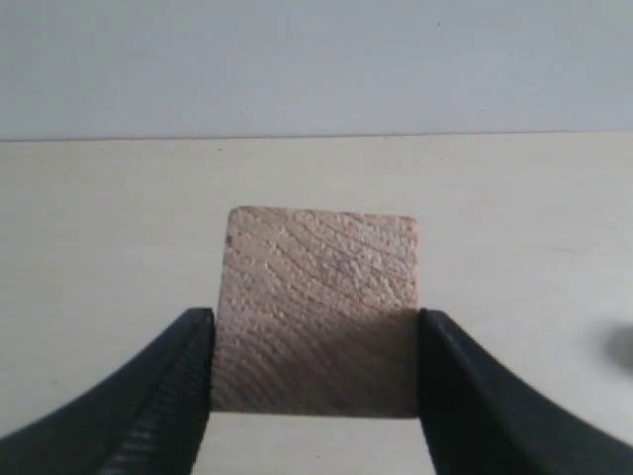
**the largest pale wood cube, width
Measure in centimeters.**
It measures about 4.4 centimeters.

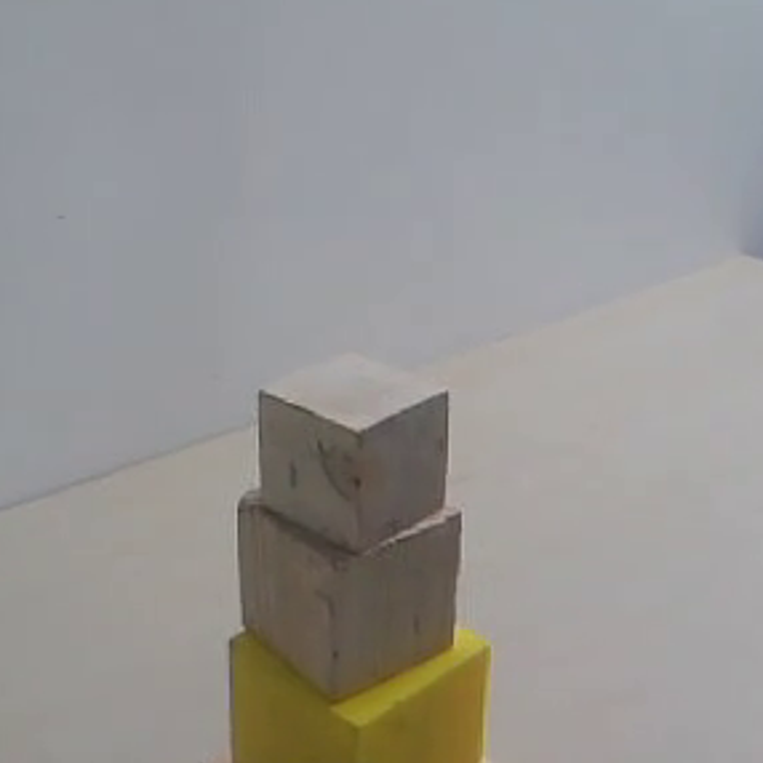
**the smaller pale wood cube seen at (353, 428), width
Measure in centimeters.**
It measures about 5.4 centimeters.

